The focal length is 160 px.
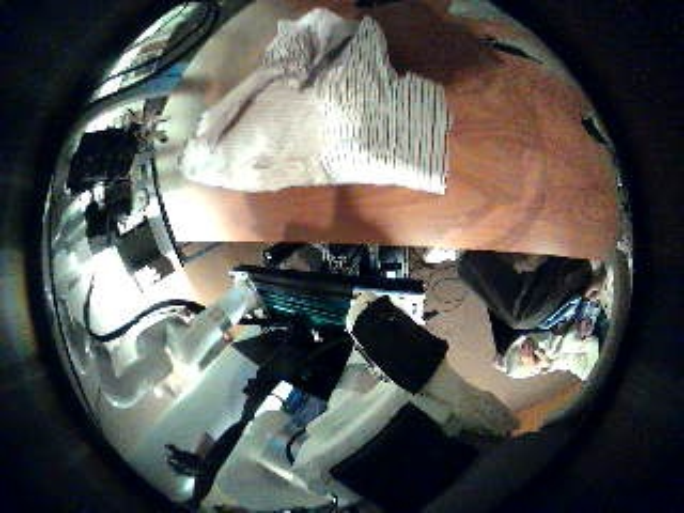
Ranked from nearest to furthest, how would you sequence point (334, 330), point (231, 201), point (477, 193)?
point (477, 193) → point (231, 201) → point (334, 330)

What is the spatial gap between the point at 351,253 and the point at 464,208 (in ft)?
0.858

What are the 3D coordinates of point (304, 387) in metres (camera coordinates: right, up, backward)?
(-0.074, -0.312, -0.295)

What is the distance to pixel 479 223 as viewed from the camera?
0.434ft

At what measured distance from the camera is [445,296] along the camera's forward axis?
95.4 cm

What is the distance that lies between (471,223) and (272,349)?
0.570 meters

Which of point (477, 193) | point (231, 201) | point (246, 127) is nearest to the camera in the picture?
point (477, 193)

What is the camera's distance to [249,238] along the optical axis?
0.302 m

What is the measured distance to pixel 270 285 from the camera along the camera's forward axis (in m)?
0.438

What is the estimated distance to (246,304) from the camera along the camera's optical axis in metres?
0.461

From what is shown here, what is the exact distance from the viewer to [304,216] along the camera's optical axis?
0.223 m

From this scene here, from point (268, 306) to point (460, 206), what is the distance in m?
0.565

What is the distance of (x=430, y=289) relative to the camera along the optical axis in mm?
985

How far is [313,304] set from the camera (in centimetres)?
39.4

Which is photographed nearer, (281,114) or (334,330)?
(281,114)

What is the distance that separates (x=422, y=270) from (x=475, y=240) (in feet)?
3.002

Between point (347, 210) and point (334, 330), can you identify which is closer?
point (347, 210)

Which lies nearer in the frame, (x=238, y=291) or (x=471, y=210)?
(x=471, y=210)

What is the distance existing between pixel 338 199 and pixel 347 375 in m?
0.249

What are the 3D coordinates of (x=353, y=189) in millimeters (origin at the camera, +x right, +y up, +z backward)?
(19, 73, -178)

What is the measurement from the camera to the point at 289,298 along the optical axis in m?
0.426

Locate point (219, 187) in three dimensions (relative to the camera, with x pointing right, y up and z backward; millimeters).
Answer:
(-251, 139, -279)

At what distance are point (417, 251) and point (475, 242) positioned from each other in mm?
842
